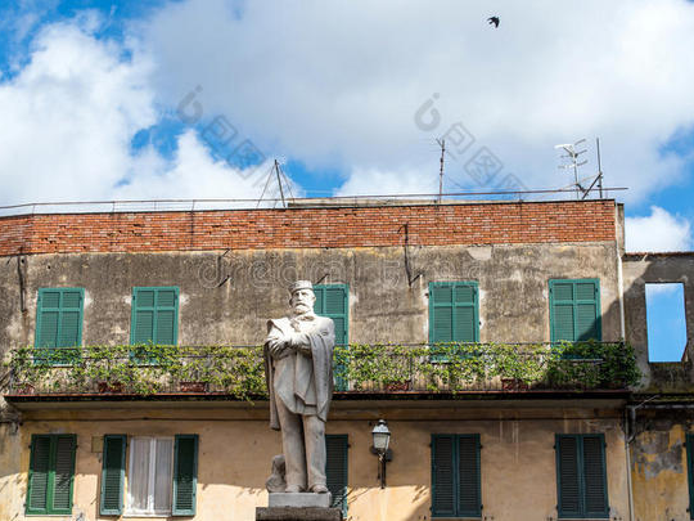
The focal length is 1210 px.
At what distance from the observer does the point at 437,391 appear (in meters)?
23.3

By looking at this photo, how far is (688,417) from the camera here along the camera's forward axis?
23.5 meters

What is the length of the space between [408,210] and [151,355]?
6.05m

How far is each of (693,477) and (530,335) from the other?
414 centimetres

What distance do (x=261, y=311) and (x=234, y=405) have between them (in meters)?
2.09

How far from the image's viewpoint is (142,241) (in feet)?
84.0

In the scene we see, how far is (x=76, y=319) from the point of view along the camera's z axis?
25287 mm

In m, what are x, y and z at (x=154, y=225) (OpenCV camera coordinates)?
(-4.07, -0.73, 25.68)

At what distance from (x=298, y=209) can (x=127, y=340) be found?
4.47 meters

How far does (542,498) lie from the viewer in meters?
23.2

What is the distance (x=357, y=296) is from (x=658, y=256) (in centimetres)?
615

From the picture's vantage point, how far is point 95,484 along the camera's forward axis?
2416 cm

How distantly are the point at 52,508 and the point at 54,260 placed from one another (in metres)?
5.19

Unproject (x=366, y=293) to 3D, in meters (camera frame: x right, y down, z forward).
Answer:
(0.41, 0.69, 24.86)

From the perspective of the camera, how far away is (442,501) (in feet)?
76.8

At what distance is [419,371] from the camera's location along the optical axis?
2369 centimetres

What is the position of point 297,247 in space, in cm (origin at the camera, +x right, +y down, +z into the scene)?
(-103, -27, 2531)

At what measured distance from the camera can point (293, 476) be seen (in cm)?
1212
